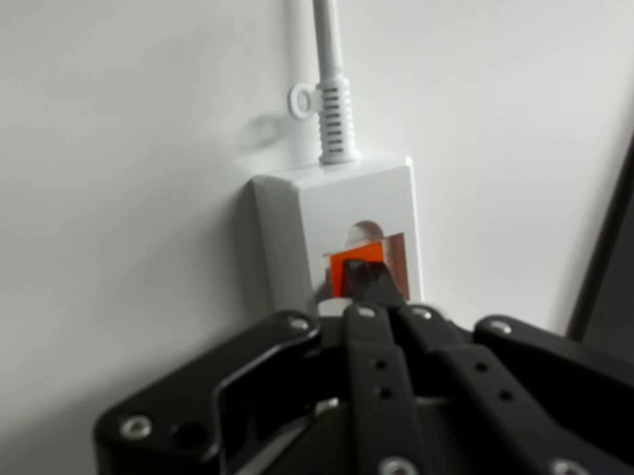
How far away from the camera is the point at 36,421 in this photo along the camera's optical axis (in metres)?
0.171

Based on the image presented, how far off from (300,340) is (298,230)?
57mm

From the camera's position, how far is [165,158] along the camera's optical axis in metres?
0.174

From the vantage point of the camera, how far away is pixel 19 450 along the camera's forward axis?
170mm

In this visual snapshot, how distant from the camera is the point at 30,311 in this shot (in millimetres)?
163

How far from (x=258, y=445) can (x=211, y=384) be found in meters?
0.024

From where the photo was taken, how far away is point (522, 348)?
117 mm

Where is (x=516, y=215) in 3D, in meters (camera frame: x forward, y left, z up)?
(0.257, -0.102, 0.011)

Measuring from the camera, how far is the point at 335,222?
0.542 ft

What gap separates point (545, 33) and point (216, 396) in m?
0.236

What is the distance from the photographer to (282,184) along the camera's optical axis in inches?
6.55

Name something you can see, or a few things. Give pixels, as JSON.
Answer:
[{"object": "extension cord", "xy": [336, 206]}, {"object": "cable", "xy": [327, 39]}]

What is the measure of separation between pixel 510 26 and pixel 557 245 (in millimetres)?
119

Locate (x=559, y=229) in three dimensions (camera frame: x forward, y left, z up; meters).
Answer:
(0.274, -0.131, 0.004)

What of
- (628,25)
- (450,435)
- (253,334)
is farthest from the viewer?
(628,25)

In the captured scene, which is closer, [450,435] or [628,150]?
[450,435]

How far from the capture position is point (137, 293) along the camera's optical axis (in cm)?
17.9

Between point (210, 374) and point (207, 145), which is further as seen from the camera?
point (207, 145)
